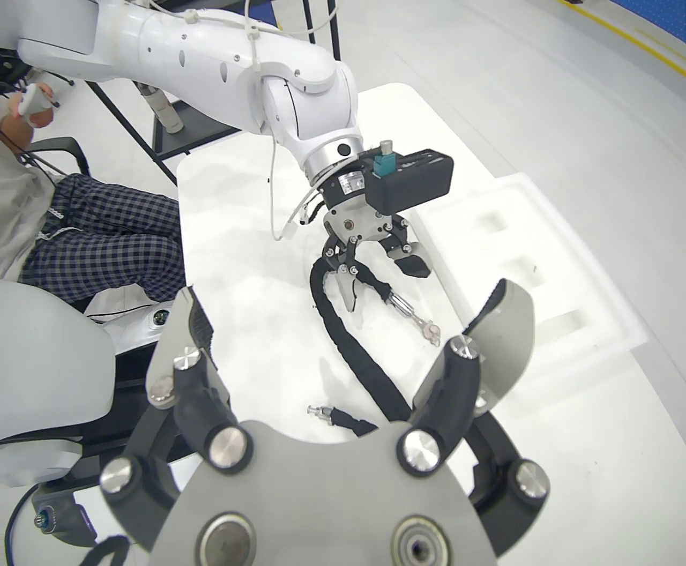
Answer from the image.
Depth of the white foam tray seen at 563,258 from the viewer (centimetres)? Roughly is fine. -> 36cm, roughly.
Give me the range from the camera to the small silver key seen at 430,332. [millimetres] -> Roughly 369mm from the viewpoint.
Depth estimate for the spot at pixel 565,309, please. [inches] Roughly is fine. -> The spot at pixel 565,309 sits about 13in away.
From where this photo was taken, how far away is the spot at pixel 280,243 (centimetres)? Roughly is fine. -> Approximately 46cm.
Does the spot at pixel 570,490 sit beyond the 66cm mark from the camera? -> no
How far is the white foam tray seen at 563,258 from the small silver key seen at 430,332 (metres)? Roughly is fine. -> approx 0.22m
